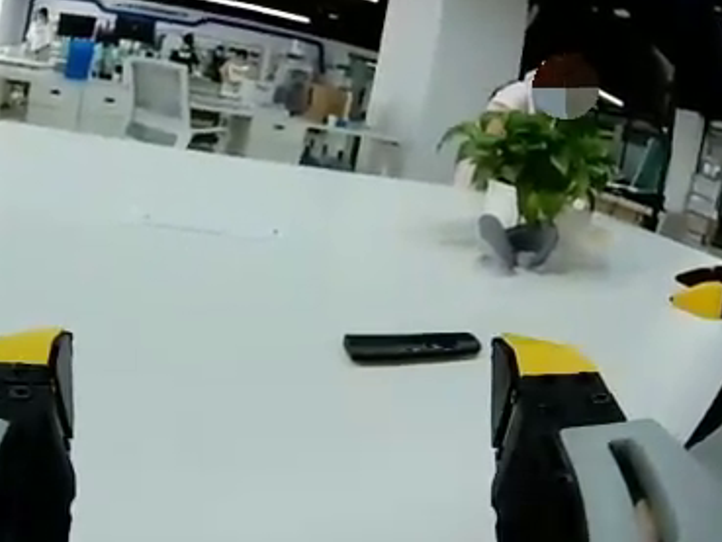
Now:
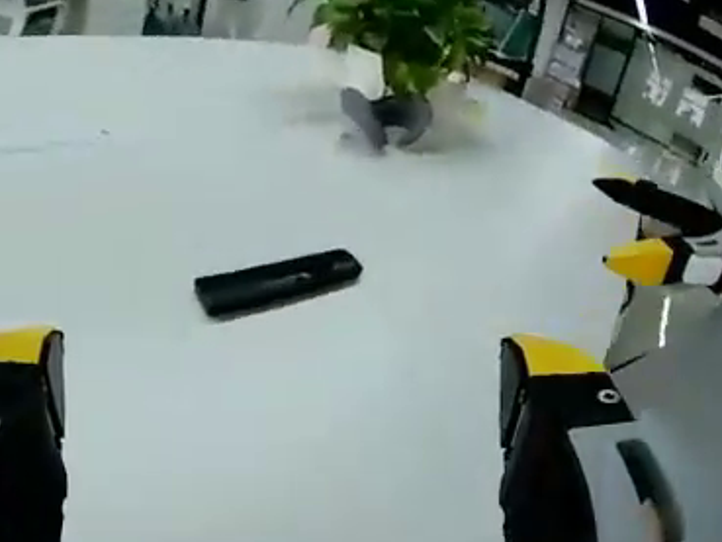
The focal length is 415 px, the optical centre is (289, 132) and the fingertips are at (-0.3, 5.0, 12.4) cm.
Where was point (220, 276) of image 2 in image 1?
[365, 336]
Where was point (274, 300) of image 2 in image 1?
[409, 359]
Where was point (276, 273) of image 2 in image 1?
[411, 340]
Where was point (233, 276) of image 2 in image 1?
[376, 338]
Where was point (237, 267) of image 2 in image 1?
[379, 332]
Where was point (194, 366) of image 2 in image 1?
[337, 402]
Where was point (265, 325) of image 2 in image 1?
[400, 378]
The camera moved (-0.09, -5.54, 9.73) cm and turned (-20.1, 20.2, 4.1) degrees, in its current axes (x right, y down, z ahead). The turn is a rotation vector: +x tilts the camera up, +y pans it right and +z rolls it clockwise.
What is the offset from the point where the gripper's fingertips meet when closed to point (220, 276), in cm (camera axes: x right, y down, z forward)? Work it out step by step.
Match in image 1: (365, 336)
Lens distortion: too large to triangulate
Estimated depth ~ 31.2 cm
Right of the camera ~ -5.5 cm
Down from the camera ~ 11.4 cm
From the fingertips = (right, down, depth) - fingertips = (-5.5, 11.4, 31.2) - (-0.3, 5.0, 12.4) = (-5.2, 6.4, 18.8) cm
Would the fingertips close on that exact spot? no
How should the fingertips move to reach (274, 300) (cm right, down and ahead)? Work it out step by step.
Match in image 1: (409, 359)
Lens distortion: too large to triangulate
Estimated depth ~ 31.4 cm
Right of the camera ~ -1.2 cm
Down from the camera ~ 13.4 cm
From the fingertips = (right, down, depth) - fingertips = (-1.2, 13.4, 31.4) - (-0.3, 5.0, 12.4) = (-0.9, 8.4, 19.0) cm
Would the fingertips close on that exact spot? no
